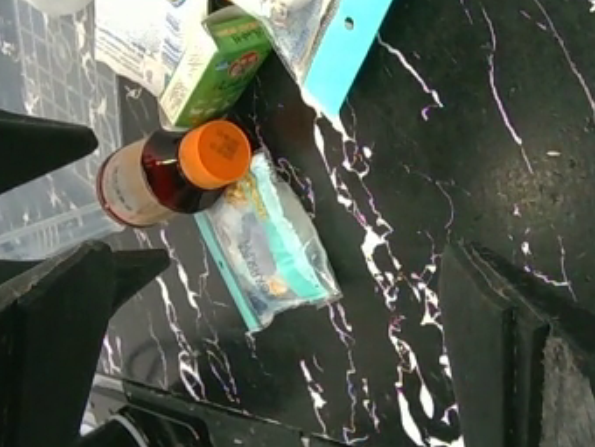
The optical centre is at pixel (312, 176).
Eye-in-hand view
[request] I'm trying to figure out where the bottle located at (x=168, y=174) is compared to the tips of the gripper fingers. Can you give me x, y, z in mm? The axes follow the camera: x right, y down, z forward.
[reply] (-57, -18, 164)
[request] What is the position of the packet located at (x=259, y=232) relative to the gripper's fingertip point, as x, y, z in mm with camera axes x right, y down, z forward?
[reply] (-16, 9, 170)
